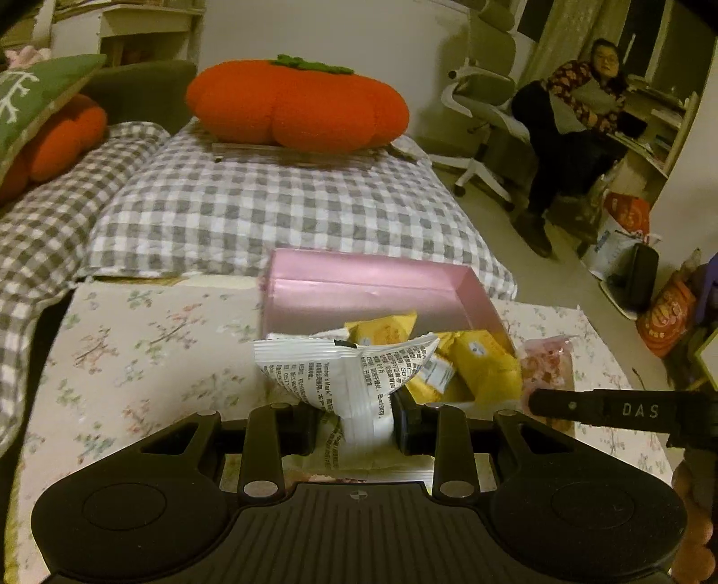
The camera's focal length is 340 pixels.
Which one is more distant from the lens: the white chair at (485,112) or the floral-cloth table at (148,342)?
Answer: the white chair
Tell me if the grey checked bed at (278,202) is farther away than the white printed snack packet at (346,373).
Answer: yes
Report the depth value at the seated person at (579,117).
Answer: 1150 mm
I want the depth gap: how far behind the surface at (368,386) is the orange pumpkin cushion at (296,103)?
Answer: 248 mm
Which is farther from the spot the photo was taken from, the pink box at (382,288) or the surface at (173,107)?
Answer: the surface at (173,107)
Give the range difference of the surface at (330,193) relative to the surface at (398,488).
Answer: 348 mm
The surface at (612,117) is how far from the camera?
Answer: 1140 mm
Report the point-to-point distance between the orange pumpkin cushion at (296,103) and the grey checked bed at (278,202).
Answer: 138 mm
